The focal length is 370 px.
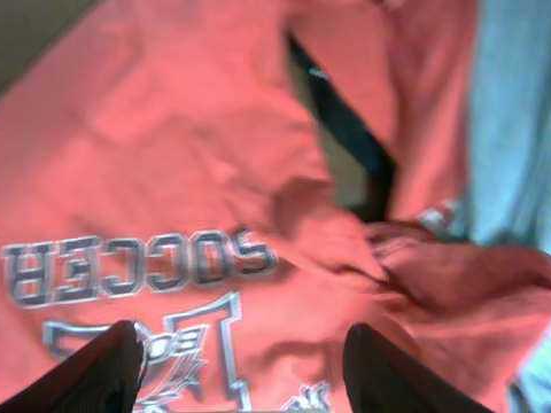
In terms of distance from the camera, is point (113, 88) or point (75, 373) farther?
point (113, 88)

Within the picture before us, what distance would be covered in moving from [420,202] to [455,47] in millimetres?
111

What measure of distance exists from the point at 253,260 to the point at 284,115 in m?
0.121

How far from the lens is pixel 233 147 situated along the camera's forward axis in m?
0.301

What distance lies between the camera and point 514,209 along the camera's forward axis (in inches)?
10.78

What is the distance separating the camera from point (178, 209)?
29.5cm

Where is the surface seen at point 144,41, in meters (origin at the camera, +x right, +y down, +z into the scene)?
(-0.107, -0.134, 0.293)

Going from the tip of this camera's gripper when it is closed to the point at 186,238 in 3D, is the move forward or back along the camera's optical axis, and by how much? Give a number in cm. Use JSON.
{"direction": "forward", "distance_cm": 20.1}

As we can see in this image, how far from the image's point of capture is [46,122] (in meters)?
0.283

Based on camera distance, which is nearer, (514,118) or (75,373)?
(75,373)

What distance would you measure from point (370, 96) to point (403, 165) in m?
0.059

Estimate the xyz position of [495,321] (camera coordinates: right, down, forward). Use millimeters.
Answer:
(133, 70, 240)

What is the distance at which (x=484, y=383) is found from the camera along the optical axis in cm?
24.2

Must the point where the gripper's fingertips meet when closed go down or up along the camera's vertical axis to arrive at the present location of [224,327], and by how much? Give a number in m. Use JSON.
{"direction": "down", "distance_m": 0.063}

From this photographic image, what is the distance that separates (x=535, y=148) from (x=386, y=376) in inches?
10.75

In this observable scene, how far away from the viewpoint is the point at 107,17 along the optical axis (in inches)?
11.41

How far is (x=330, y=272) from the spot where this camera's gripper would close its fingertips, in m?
0.211

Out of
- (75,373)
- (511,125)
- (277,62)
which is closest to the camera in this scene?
(75,373)

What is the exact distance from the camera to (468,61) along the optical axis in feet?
0.890

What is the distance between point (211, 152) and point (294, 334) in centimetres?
16.3

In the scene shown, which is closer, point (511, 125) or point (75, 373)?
point (75, 373)

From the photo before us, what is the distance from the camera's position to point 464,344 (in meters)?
0.252

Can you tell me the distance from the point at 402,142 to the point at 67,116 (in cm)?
26.6

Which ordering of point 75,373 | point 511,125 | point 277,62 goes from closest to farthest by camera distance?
1. point 75,373
2. point 511,125
3. point 277,62

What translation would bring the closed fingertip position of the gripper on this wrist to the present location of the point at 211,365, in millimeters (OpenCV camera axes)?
(-42, 94, 202)

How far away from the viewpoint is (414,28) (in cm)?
28.3

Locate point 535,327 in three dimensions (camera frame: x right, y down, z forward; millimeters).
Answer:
(150, 70, 230)
